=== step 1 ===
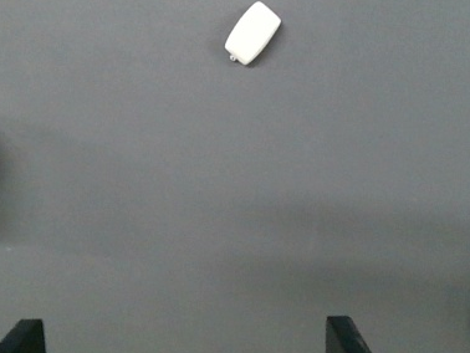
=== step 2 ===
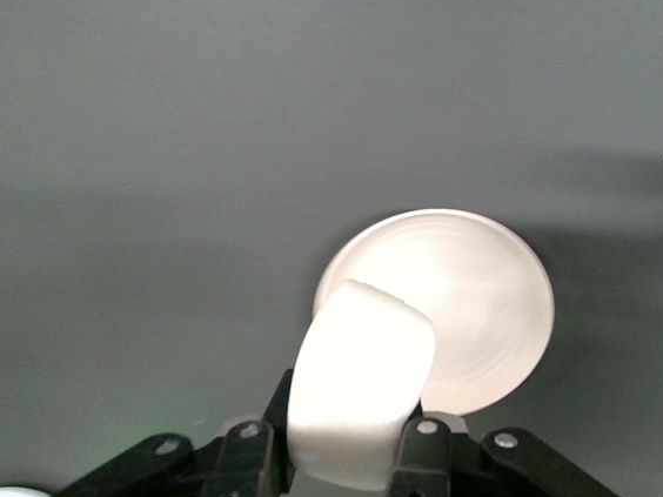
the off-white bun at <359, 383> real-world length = 5.6 centimeters
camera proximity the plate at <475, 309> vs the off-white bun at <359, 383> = The off-white bun
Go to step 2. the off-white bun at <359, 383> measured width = 3.6 centimeters
